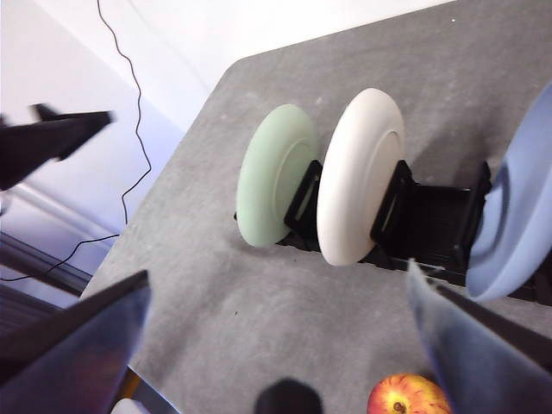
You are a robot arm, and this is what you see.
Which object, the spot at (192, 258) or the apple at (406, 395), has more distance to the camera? The spot at (192, 258).
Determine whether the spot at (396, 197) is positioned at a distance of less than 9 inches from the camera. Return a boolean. False
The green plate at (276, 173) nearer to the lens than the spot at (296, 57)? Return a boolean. True
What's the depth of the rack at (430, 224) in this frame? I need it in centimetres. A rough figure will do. 48 centimetres.
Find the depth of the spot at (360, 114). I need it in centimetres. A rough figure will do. 37 centimetres.
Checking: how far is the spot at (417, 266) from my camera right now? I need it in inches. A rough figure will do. 18 inches.
